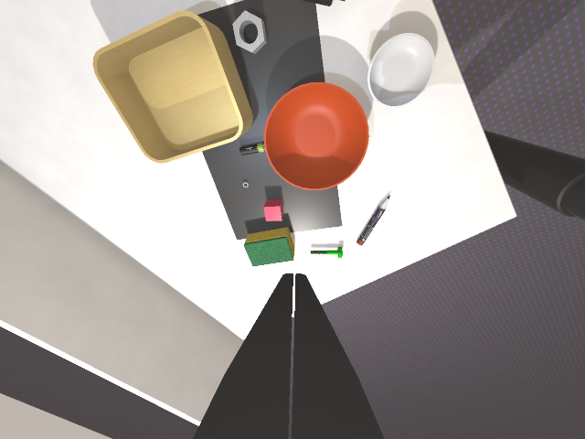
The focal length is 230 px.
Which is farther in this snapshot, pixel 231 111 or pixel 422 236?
pixel 422 236

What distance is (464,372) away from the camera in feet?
5.780

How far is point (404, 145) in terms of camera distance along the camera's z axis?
385 millimetres

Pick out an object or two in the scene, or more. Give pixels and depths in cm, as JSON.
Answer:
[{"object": "sponge", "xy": [270, 247], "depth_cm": 46.3}, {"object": "marker", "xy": [373, 222], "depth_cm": 44.7}, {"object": "block", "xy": [273, 209], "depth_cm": 43.0}, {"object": "bowl", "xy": [316, 136], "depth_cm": 38.4}, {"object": "battery", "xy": [252, 149], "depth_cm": 39.3}, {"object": "nut", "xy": [240, 27], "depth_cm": 31.0}]

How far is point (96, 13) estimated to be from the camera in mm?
327

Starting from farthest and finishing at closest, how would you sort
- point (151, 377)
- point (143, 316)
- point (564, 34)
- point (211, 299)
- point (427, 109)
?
point (564, 34) > point (211, 299) > point (143, 316) > point (151, 377) > point (427, 109)

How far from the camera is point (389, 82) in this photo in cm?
33.9

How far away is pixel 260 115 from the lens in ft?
1.241

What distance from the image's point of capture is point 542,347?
155.2 cm

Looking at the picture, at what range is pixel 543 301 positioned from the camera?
1.345m

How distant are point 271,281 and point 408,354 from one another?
1.663 meters

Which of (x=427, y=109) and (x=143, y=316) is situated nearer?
(x=427, y=109)

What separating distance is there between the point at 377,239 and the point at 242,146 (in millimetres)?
319

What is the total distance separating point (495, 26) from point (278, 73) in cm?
90.2

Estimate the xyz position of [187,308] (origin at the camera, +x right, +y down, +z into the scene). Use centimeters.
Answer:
(-27.2, 23.2, 60.9)

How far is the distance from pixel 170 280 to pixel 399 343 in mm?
1656

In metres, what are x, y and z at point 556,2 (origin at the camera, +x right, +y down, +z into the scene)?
(0.817, -0.672, 0.725)

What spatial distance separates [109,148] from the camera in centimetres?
42.6
